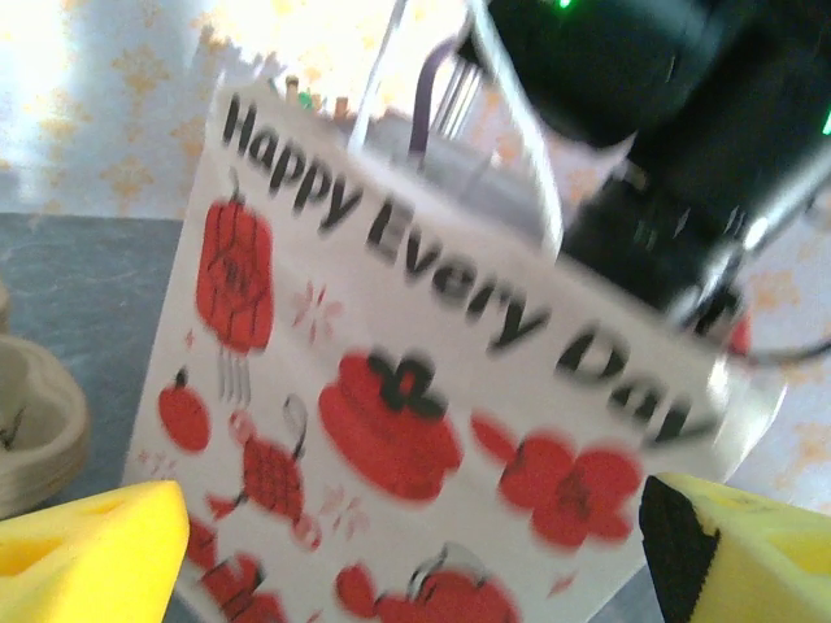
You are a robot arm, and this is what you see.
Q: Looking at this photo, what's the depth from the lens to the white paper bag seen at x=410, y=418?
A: ~17.0 cm
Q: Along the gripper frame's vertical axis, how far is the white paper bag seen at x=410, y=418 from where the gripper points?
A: 3.3 cm down
